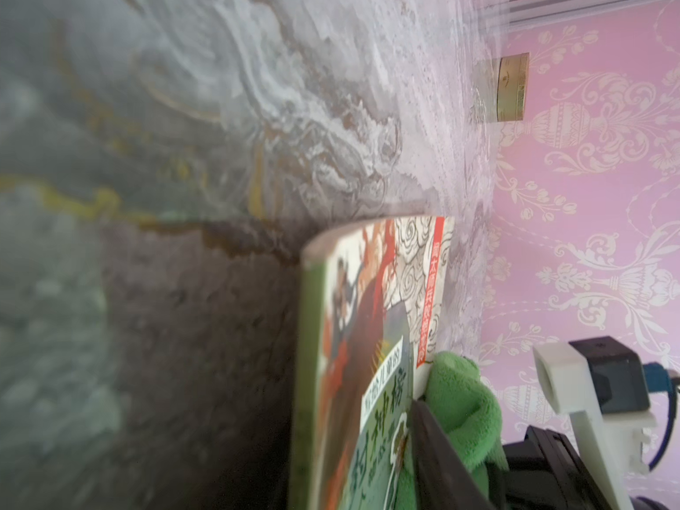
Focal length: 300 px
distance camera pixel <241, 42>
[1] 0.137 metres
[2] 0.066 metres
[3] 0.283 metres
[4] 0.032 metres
[2]

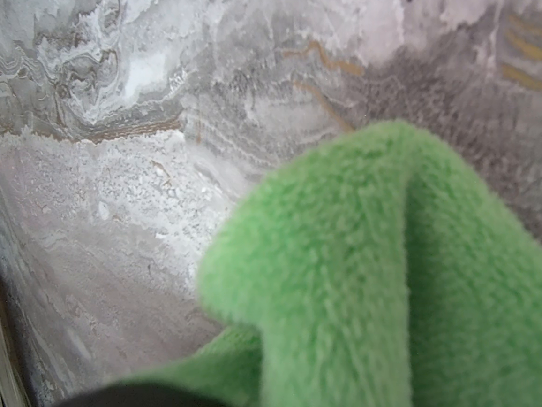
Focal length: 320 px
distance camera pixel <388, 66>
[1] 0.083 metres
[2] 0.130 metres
[1]

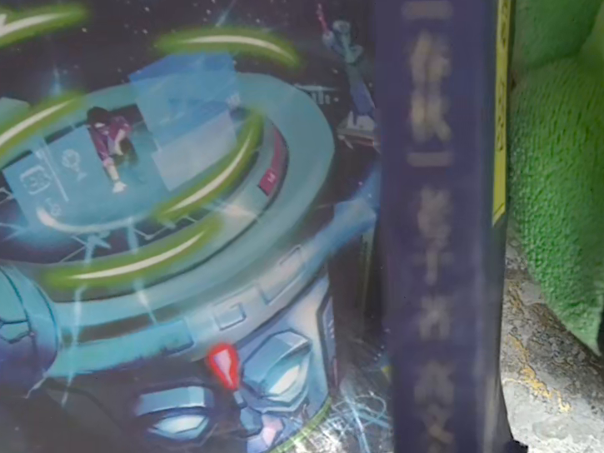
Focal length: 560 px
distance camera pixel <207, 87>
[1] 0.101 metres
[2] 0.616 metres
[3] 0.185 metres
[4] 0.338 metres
[3]

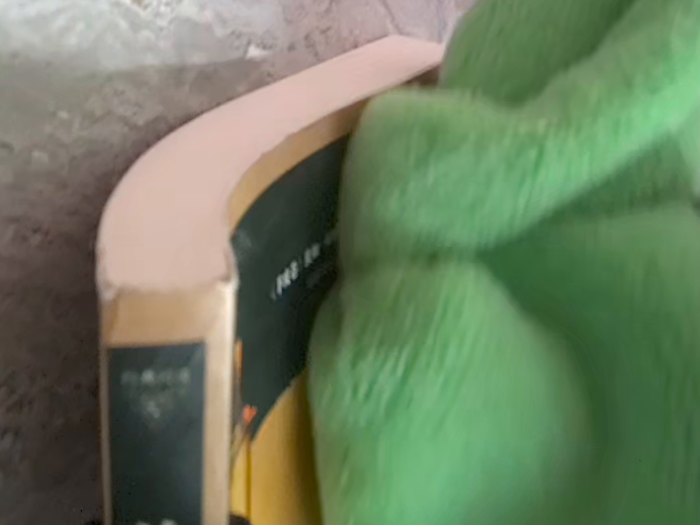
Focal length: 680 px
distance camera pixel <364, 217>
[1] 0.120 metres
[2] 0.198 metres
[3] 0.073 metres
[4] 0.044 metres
[1]

